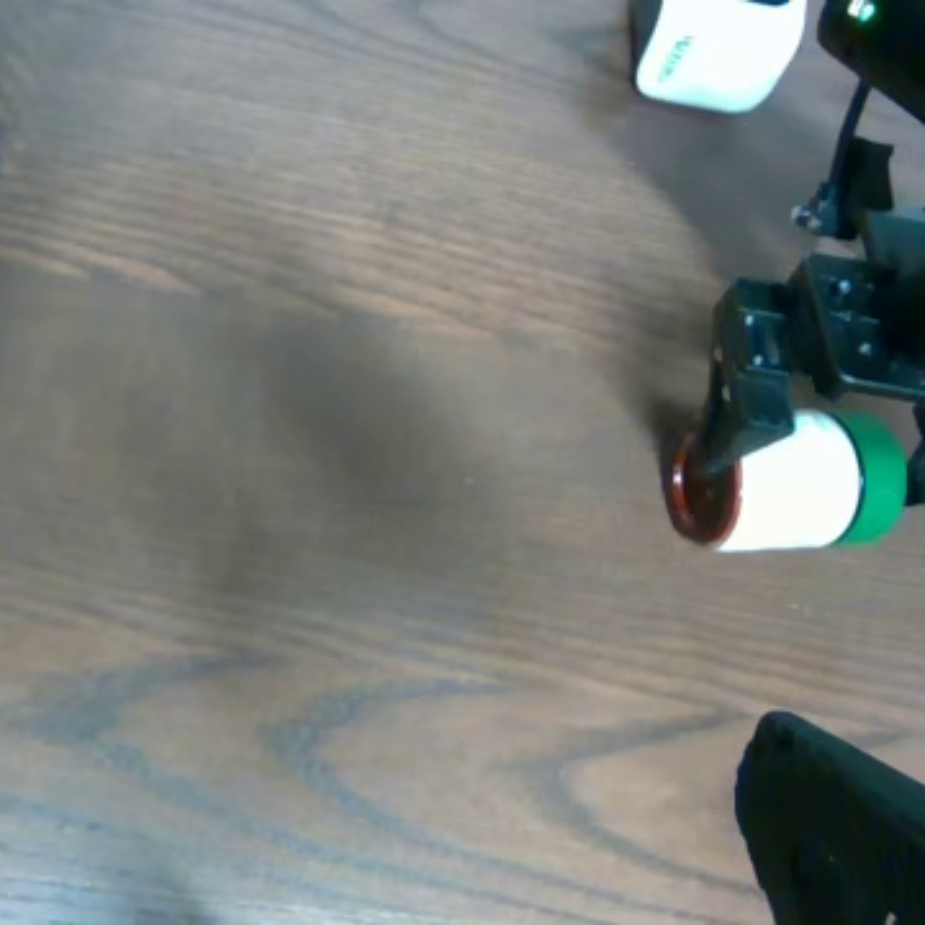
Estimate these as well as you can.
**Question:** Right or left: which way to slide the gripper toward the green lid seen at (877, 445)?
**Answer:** Right, judging by the image.

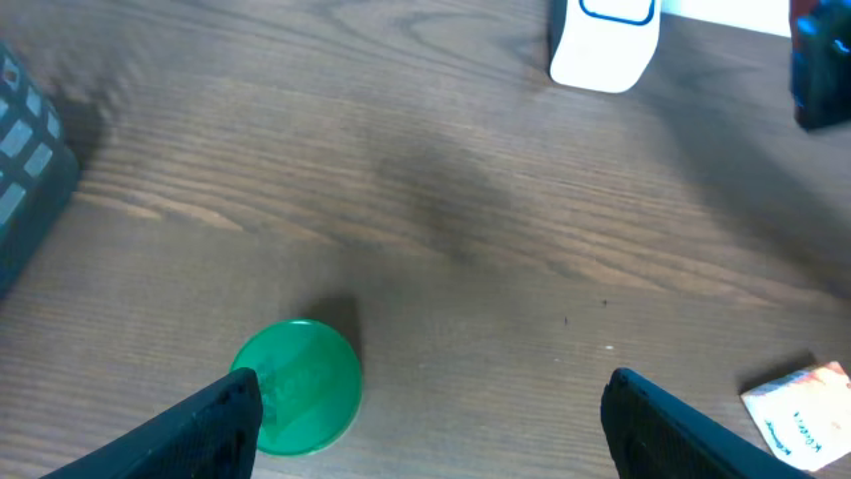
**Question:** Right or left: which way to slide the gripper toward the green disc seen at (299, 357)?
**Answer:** Left, judging by the image.

